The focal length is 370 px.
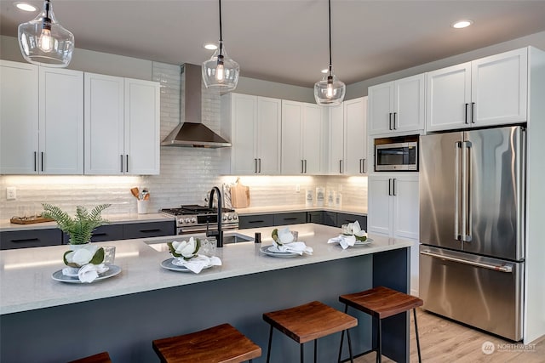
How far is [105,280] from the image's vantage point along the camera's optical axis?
1.57 m

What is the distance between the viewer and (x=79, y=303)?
5.61 feet

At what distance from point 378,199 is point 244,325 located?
8.41 feet

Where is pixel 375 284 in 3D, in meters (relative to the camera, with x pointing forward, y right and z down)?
(2.78, 0.78, 0.78)

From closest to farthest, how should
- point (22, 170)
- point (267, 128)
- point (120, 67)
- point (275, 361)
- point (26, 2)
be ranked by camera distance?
point (275, 361), point (26, 2), point (22, 170), point (120, 67), point (267, 128)

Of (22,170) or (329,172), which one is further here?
(329,172)

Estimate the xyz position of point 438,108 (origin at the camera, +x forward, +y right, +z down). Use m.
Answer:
(3.57, 1.61, -0.71)

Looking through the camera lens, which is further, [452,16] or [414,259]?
[414,259]

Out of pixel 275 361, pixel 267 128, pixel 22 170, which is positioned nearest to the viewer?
pixel 275 361

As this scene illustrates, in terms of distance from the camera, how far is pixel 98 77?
3.79m

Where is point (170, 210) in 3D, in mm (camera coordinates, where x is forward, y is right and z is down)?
(4352, -1200, 341)

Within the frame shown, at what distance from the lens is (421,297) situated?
3695 mm

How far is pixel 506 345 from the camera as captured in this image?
2992mm

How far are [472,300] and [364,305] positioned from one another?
5.49 ft

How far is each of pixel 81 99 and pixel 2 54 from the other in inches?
34.0

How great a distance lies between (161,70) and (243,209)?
6.65 ft

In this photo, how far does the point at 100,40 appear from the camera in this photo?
3.74 m

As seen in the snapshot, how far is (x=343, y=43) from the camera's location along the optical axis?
379cm

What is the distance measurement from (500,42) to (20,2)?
4328 millimetres

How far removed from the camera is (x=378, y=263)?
2756 millimetres

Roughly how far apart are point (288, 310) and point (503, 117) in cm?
244

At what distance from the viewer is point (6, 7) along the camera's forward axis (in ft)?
9.71
